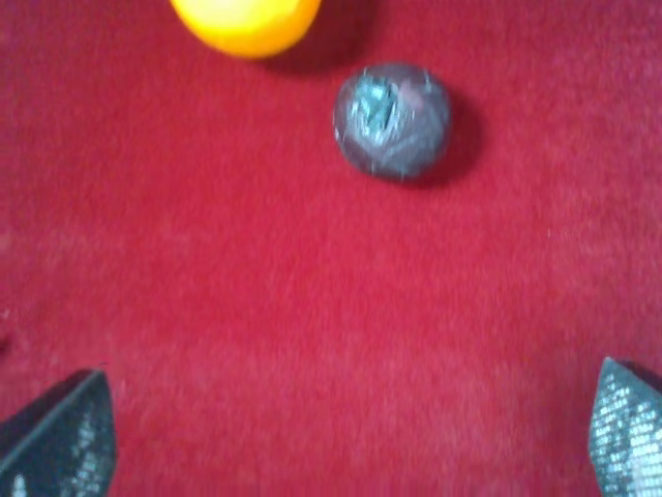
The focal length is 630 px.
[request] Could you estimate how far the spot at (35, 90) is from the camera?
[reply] 34.7 centimetres or so.
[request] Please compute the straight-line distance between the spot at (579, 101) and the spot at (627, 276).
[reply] About 9.8 centimetres.
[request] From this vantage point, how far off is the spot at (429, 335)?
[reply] I'd estimate 35.0 centimetres.
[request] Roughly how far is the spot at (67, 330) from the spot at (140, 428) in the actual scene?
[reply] Close to 6.8 centimetres.
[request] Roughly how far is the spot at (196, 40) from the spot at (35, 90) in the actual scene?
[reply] Just about 9.2 centimetres.
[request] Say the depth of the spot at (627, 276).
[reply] The camera is 34.4 centimetres from the spot at (627, 276).
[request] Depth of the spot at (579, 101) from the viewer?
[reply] Roughly 33.9 centimetres.
